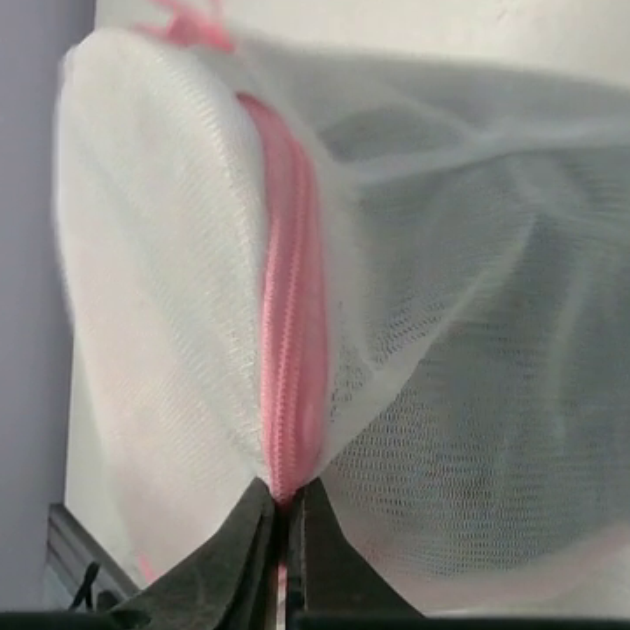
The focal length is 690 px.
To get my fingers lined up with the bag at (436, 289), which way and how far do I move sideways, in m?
right by 0.035
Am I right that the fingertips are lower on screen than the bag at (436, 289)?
yes
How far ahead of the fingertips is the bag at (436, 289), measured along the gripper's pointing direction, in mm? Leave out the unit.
49
